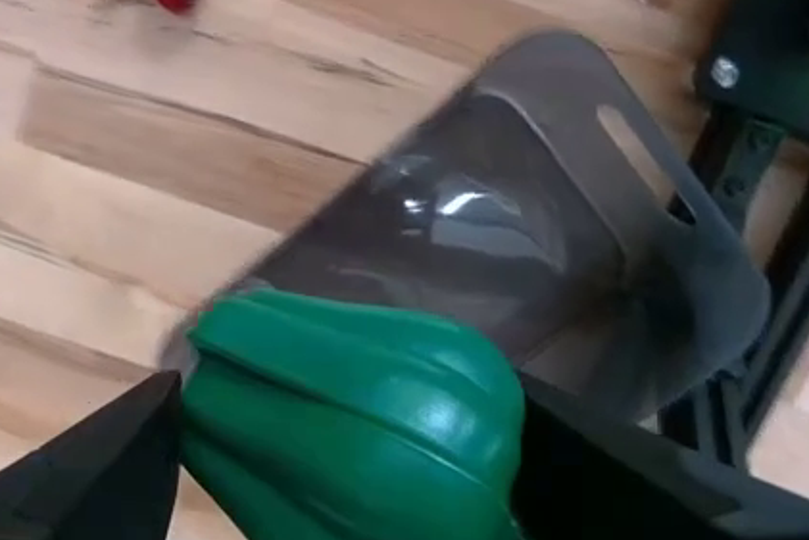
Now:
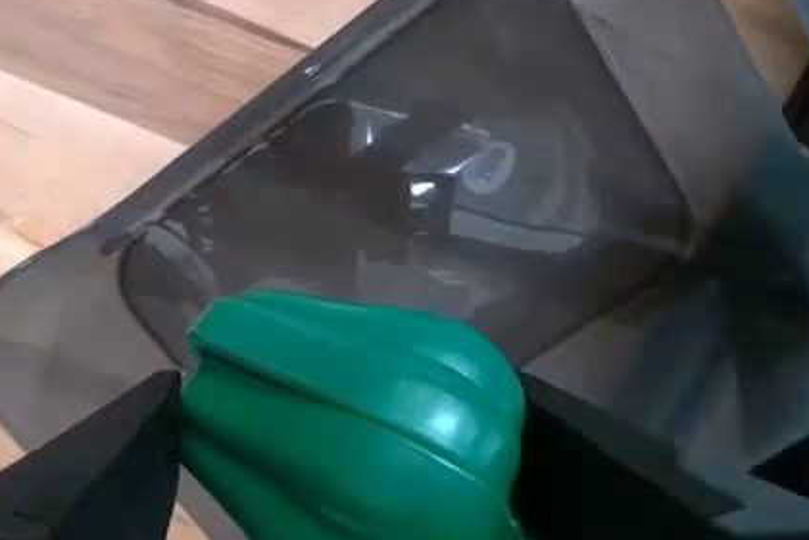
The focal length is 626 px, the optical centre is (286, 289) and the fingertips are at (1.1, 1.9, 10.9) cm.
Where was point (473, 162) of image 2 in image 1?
[480, 221]
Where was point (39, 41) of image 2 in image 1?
[170, 167]
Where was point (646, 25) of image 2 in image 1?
[578, 133]
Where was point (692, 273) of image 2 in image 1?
[629, 300]
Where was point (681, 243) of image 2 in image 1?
[617, 279]
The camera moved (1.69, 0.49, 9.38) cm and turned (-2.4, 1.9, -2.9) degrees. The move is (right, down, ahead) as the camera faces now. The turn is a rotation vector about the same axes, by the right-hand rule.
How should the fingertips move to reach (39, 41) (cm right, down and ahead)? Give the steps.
Same point in image 1: (170, 167)
Lens distortion: small
Corrected for the turn = (170, 167) rotated by (2.4, -1.9, 2.9) degrees = (154, 132)
Shift in x = 154 - 39 = 115 px
Pixels from centre = 154 - 286 = -132 px
Depth = (focal length * move right - pixels from centre * move ahead) / shift = (626 * 1.69 - (-132) * 9.38) / 115 = (1057.94 - (-1238.16)) / 115 = 2296.1 / 115 = 20.0 cm
Right of the camera = (x - centre x) * depth / focal length = (39 - 286) * 20.0 / 626 = -7.9 cm
Down from the camera = (y - centre y) * depth / focal length = (41 - 289) * 20.0 / 626 = -7.9 cm
Offset = (right, down, depth) - fingertips = (-7.9, -7.9, 20.0) - (1.1, 1.9, 10.9) = (-9.0, -9.8, 9.1) cm
Is that point where the fingertips would close? no
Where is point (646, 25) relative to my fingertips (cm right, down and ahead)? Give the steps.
Same point in image 1: (578, 133)
Lens distortion: small
Corrected for the turn = (578, 133) rotated by (2.4, -1.9, 2.9) degrees = (564, 122)
Shift in y = 122 - 25 = 97 px
Pixels from centre = 122 - 289 = -167 px
Depth = (focal length * move down - pixels from centre * move ahead) / shift = (626 * 0.49 - (-167) * 9.38) / 97 = (306.74 - (-1566.46)) / 97 = 1873.2 / 97 = 19.3 cm
Right of the camera: about 11.2 cm
Down from the camera: about -8.3 cm
Offset = (right, down, depth) - fingertips = (11.2, -8.3, 19.3) - (1.1, 1.9, 10.9) = (10.1, -10.2, 8.4) cm
Is that point where the fingertips would close? no
